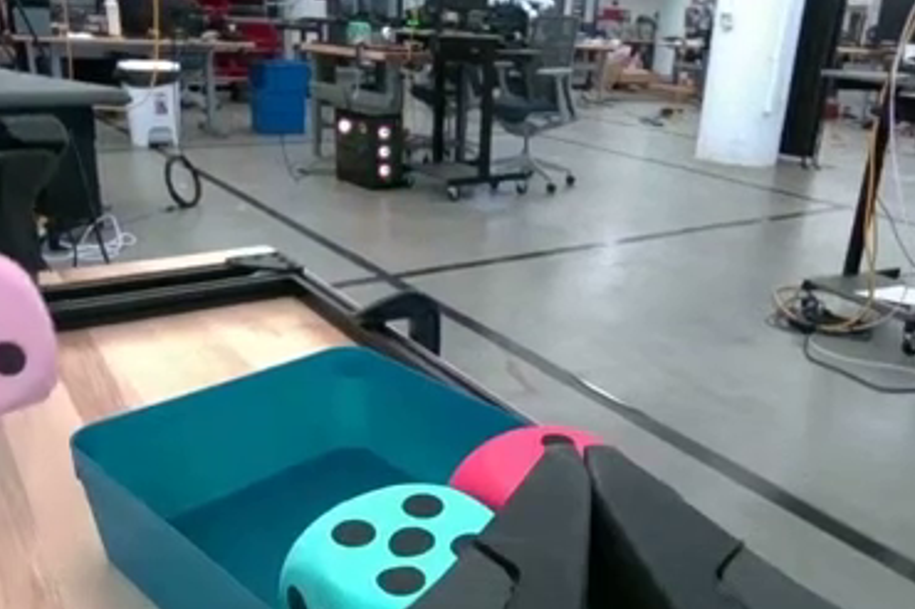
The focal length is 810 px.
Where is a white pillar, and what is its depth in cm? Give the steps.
Location: (755, 18)
Endpoints: (715, 21), (796, 31)
Apparent size = √((796 - 715)² + (31 - 21)²) = 82 px
Actual size ≈ 54.4 cm
Depth = focal length × actual size / apparent size = 810 × 54.4 / 82 = 537.4 cm
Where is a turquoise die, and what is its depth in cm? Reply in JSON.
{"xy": [374, 550], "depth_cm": 30.1}
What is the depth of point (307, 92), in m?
5.838
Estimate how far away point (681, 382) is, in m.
2.654
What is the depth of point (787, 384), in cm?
271.4
